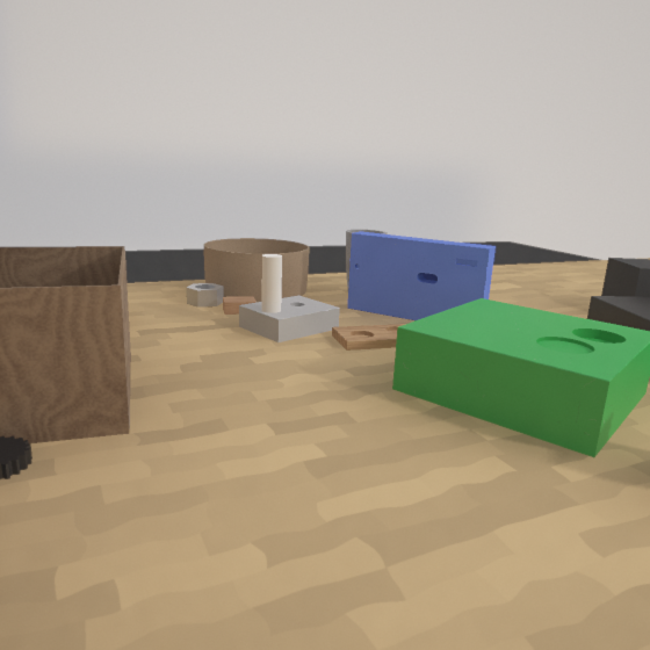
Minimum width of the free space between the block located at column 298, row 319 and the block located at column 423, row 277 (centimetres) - 7.1 cm
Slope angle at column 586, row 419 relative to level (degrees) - 90 degrees
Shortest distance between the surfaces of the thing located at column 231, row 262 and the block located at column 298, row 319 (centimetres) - 6.9 cm
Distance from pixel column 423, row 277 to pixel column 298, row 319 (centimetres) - 17.3 cm
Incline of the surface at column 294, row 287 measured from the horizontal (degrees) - 87 degrees
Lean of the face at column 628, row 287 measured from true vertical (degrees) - 0 degrees
